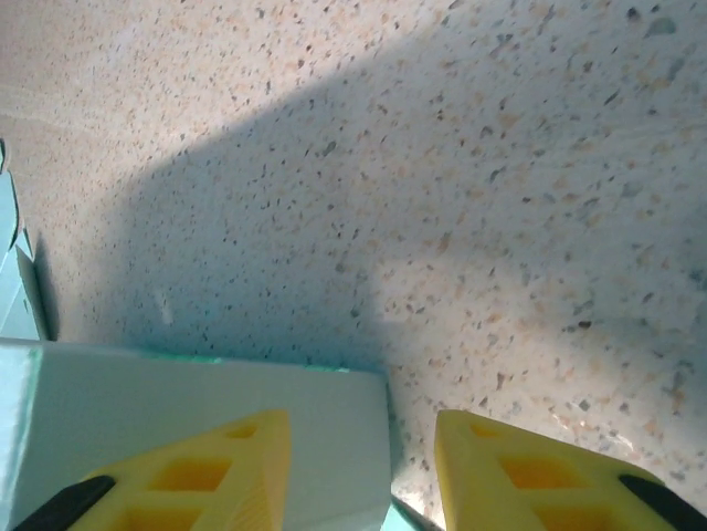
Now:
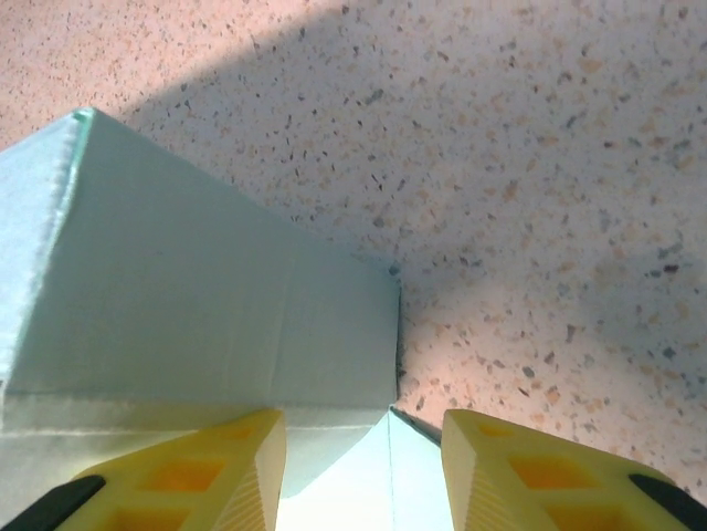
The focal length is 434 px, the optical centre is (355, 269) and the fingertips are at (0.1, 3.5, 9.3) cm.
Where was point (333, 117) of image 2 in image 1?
[297, 168]
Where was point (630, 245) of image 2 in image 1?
[548, 299]
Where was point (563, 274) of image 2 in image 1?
[492, 325]
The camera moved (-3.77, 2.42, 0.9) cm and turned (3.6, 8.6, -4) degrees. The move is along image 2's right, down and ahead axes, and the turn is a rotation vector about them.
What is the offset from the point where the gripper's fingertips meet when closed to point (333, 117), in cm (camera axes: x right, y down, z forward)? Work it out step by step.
Same point in image 1: (297, 168)
Lens distortion: small
Corrected for the turn = (297, 168) rotated by (-3.6, -8.6, 4) degrees = (237, 188)
Shift in x = 237 - 333 = -96 px
Pixels from centre = 237 - 355 = -118 px
Depth = (focal length * move right - pixels from centre * move ahead) / shift = (434 * (-3.77) - (-118) * 0.9) / (-96) = (-1636.18 - (-106.2)) / (-96) = -1529.98 / (-96) = 15.9 cm
Right of the camera = (x - centre x) * depth / focal length = (333 - 355) * 15.9 / 434 = -0.8 cm
Down from the camera = (y - centre y) * depth / focal length = (117 - 269) * 15.9 / 434 = -5.6 cm
Offset = (right, down, depth) - fingertips = (-0.8, -5.6, 15.9) - (0.1, 3.5, 9.3) = (-0.9, -9.1, 6.6) cm
If I closed now, would that point be between the fingertips? no
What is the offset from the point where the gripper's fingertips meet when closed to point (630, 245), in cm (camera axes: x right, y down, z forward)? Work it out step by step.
Same point in image 1: (548, 299)
Lens distortion: small
Corrected for the turn = (548, 299) rotated by (-3.6, -8.6, 4) degrees = (472, 335)
Shift in x = 472 - 630 = -158 px
Pixels from centre = 472 - 355 = 117 px
Depth = (focal length * move right - pixels from centre * move ahead) / shift = (434 * (-3.77) - 117 * 0.9) / (-158) = (-1636.18 - 105.3) / (-158) = -1741.48 / (-158) = 11.0 cm
Right of the camera = (x - centre x) * depth / focal length = (630 - 355) * 11.0 / 434 = 7.0 cm
Down from the camera = (y - centre y) * depth / focal length = (245 - 269) * 11.0 / 434 = -0.6 cm
Offset = (right, down, depth) - fingertips = (7.0, -0.6, 11.0) - (0.1, 3.5, 9.3) = (6.9, -4.1, 1.7) cm
If I closed now, would that point be between the fingertips? no
